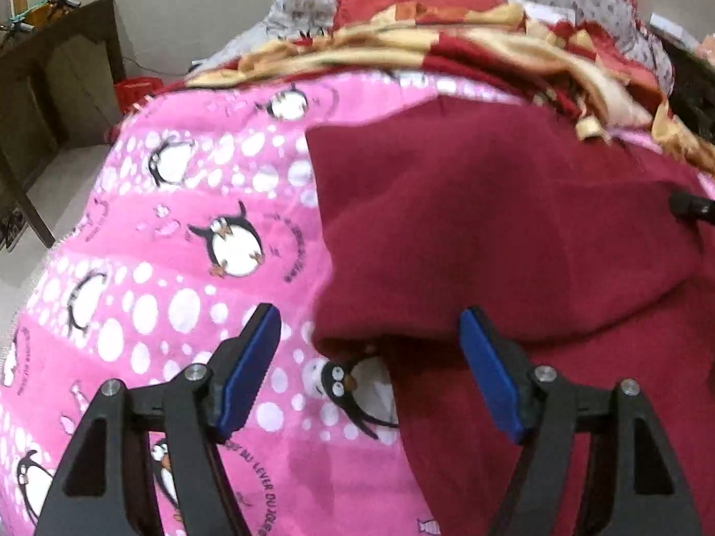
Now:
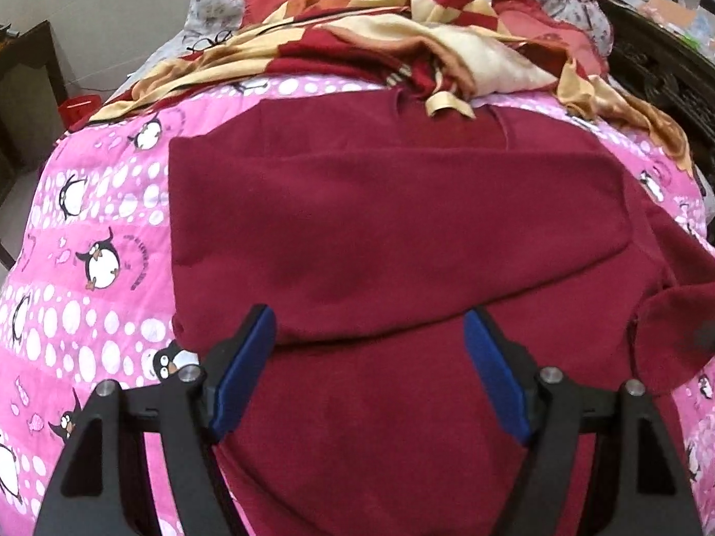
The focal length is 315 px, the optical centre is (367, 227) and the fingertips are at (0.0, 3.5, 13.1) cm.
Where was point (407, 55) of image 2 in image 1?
[548, 78]
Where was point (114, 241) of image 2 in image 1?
[250, 218]
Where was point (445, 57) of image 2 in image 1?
[587, 86]
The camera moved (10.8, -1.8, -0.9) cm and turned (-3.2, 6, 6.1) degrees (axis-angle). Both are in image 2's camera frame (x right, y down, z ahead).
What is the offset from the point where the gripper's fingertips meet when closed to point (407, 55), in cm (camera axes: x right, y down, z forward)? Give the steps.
Match in image 1: (548, 78)
Lens distortion: too large to triangulate
Depth ≈ 28.9 cm
Right of the camera ≈ 4.1 cm
Down from the camera ≈ -17.7 cm
From the fingertips = (right, down, depth) - fingertips = (4.1, -17.7, 28.9) - (0.0, 3.5, 13.1) = (4.1, -21.2, 15.8) cm
Would closing now pinch that exact spot? no
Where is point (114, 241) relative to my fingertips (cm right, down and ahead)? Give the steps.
Match in image 1: (250, 218)
Lens distortion: too large to triangulate
Depth ≈ 19.3 cm
Right of the camera ≈ -20.4 cm
Down from the camera ≈ 1.1 cm
From the fingertips = (right, down, depth) - fingertips = (-20.4, 1.1, 19.3) - (0.0, 3.5, 13.1) = (-20.4, -2.4, 6.2) cm
Would closing now pinch that exact spot? no
